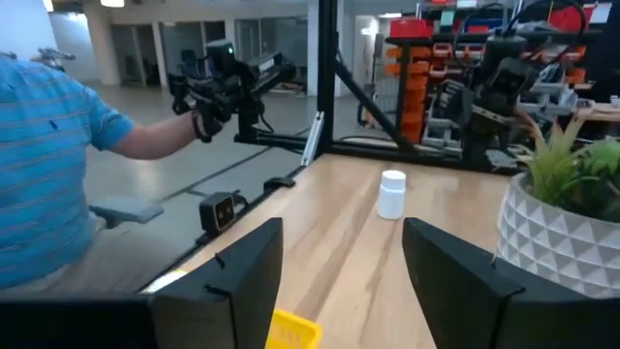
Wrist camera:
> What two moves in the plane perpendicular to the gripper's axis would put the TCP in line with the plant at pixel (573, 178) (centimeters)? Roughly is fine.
right by 21 cm, down by 4 cm
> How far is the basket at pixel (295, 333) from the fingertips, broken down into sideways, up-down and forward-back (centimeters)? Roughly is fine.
left by 2 cm, down by 14 cm, forward by 8 cm
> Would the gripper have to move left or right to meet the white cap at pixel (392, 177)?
right
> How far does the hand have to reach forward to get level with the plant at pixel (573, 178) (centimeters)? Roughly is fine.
approximately 14 cm
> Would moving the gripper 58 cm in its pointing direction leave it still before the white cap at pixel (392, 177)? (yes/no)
no
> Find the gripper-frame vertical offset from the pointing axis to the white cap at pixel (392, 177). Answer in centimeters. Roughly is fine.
down by 10 cm
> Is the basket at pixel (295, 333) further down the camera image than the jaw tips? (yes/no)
yes
